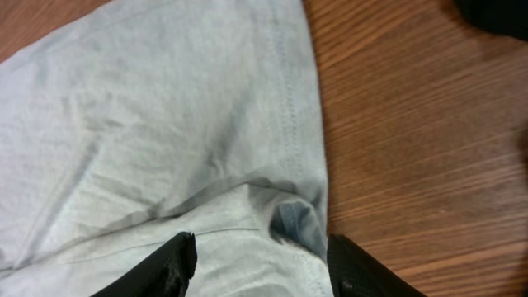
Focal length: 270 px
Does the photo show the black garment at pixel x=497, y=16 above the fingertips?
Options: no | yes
yes
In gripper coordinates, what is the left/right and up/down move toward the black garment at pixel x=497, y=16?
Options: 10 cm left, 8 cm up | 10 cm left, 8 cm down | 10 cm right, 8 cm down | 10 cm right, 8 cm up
10 cm right, 8 cm up
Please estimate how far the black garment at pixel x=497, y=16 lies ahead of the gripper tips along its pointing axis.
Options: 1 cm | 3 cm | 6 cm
6 cm
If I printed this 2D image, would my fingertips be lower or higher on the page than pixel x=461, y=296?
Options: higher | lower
higher
